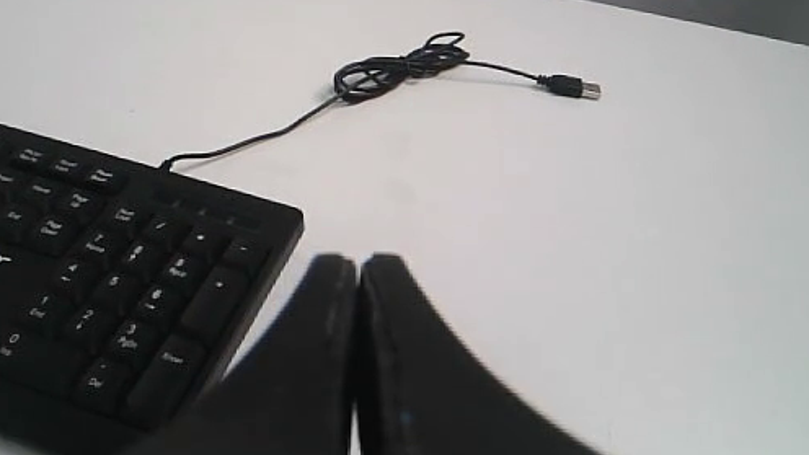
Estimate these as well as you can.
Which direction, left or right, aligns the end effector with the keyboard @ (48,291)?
left
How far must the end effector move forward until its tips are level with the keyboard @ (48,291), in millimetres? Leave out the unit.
181
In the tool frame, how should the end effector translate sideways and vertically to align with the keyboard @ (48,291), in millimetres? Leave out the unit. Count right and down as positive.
(-119, 100)
